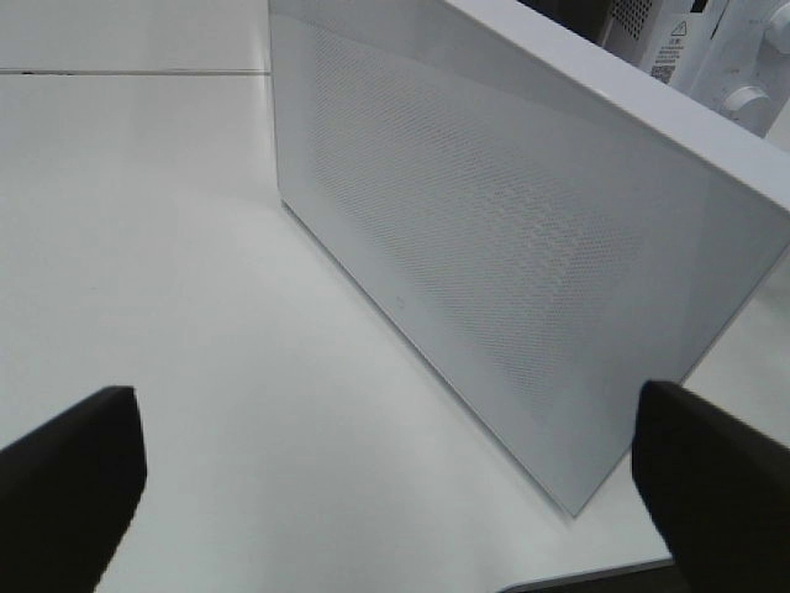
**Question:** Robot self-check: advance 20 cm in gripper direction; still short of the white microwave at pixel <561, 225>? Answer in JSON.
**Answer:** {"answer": false}

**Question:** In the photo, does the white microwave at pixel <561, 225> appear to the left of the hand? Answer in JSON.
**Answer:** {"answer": false}

